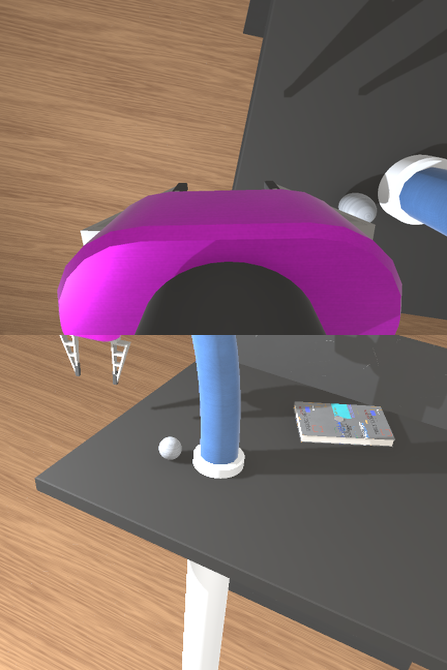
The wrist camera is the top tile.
Q: Could you estimate how far the ball at (358,206) is from the camera in inches?
A: approximately 8.9 in
Q: Could you estimate how far pixel (305,113) is from the camera in inches?
A: approximately 9.2 in
Q: Could you estimate how far pixel (326,36) is from the camera in inches?
A: approximately 8.4 in
Q: Could you estimate how far pixel (54,170) is from the camera in inches?
A: approximately 46.8 in
Q: Could you estimate how far pixel (111,41) is from the camera in inches?
A: approximately 39.8 in
Q: Could you estimate how far pixel (3,92) is from the camera in inches?
A: approximately 42.3 in
Q: Looking at this photo, what's the depth of pixel (177,91) in inches?
A: approximately 42.2 in
Q: If I'm looking through this camera, how far away is pixel (30,80) in inches?
A: approximately 41.7 in
